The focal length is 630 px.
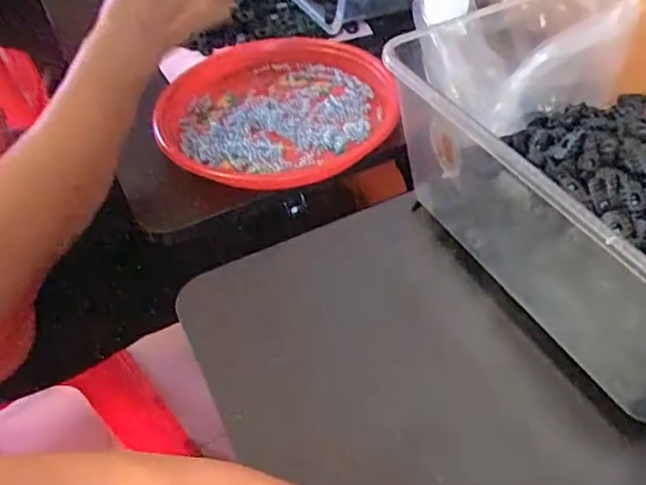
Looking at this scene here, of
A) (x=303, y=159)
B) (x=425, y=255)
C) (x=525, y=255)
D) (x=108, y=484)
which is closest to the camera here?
(x=108, y=484)

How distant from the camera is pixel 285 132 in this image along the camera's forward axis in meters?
0.624

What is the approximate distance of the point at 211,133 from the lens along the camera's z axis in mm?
628

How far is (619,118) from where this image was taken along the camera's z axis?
54.9 cm

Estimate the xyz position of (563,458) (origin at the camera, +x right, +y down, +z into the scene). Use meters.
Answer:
(0.176, 0.158, 0.465)

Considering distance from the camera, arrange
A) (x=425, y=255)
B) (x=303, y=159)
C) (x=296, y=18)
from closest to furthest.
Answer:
(x=425, y=255), (x=303, y=159), (x=296, y=18)

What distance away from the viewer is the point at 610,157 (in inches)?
18.62

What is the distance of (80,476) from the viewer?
0.317 metres

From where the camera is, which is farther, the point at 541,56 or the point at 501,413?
the point at 541,56

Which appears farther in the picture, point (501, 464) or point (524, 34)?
point (524, 34)

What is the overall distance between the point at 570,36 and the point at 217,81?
14.57 inches

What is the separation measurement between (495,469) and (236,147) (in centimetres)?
36.4

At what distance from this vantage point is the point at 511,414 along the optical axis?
479 millimetres

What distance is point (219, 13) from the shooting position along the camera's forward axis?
1.942ft

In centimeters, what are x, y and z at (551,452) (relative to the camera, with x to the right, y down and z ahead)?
(16.9, 15.5, 46.8)

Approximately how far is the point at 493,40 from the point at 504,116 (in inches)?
6.24

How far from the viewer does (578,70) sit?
58.0 centimetres

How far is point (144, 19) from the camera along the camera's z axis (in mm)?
605

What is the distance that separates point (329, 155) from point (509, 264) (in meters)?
0.209

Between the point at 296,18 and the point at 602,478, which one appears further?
the point at 296,18

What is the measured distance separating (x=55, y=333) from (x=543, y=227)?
0.540m

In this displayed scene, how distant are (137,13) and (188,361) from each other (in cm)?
99.4

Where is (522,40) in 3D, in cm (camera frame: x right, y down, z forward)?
(22.7, -22.9, 72.0)
